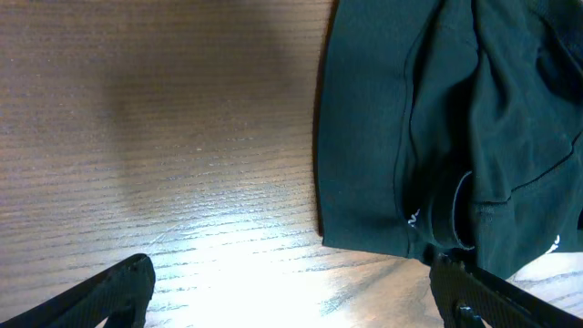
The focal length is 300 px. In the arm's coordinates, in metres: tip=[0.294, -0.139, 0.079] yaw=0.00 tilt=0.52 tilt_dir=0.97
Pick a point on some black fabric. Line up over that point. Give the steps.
Black fabric: pixel (450, 139)
Where the gripper would land: (246, 214)
Offset right in the picture ≈ 0.140 m
Offset up in the picture ≈ 0.049 m
Picture right, in the arm's axes = (cos(yaw), sin(yaw)) = (cos(0.00), sin(0.00)) = (1.000, 0.000)
Picture up, in the arm's axes = (-sin(yaw), cos(yaw)) = (0.000, 1.000)
Move = offset right · picture right + offset up · picture up = 0.140 · (1.000, 0.000) + 0.049 · (0.000, 1.000) = (0.140, 0.049) m
Goal = tip + move = (0.294, -0.139) + (0.140, 0.049) = (0.434, -0.090) m
Distance to move = √(0.140² + 0.049²) = 0.148 m
Lined up before moving (within 0.02 m)? 0.148 ≥ 0.02, so no
